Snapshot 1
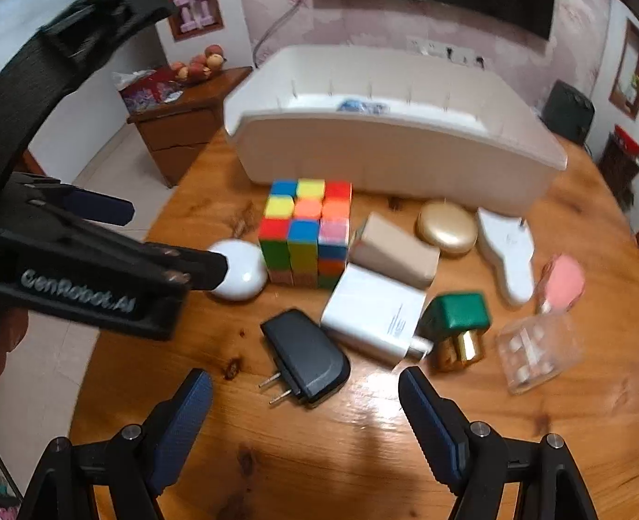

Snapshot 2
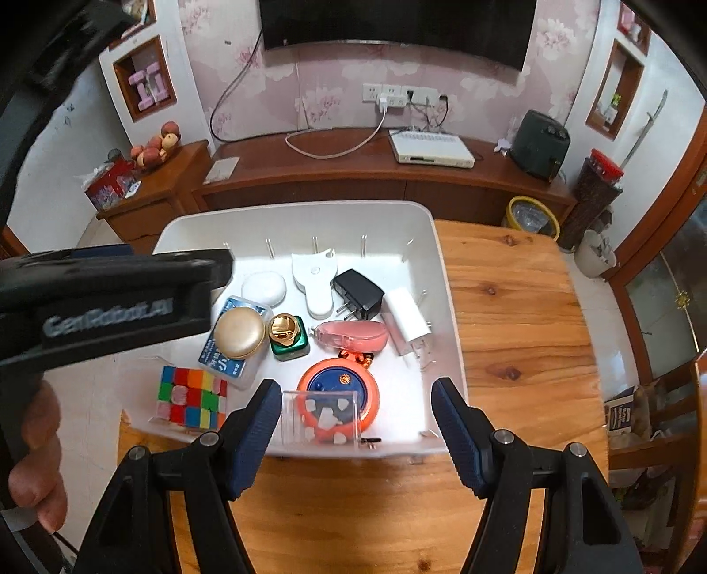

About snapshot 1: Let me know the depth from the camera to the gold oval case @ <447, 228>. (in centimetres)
About 21.7 cm from the camera.
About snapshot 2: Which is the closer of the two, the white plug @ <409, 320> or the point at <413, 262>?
The white plug @ <409, 320>, by the look of it.
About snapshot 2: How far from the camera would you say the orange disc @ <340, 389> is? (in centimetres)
The camera is 23.3 cm from the orange disc @ <340, 389>.
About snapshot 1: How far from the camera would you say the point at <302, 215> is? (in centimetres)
17.7 cm or so.
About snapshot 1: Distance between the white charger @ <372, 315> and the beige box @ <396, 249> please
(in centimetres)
Roughly 4.4 cm.
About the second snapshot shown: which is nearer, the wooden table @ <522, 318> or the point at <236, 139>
The wooden table @ <522, 318> is the nearer one.
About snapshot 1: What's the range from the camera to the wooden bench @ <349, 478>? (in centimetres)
Looks like 13.4 cm.
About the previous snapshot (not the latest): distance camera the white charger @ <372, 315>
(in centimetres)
I'd say 16.6 cm.
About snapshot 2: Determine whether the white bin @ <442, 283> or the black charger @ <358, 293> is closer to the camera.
Pretty sure it's the white bin.
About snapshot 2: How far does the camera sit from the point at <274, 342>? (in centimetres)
That's 25.7 cm.
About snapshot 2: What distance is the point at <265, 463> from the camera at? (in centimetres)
The point at <265, 463> sits about 23.0 cm away.
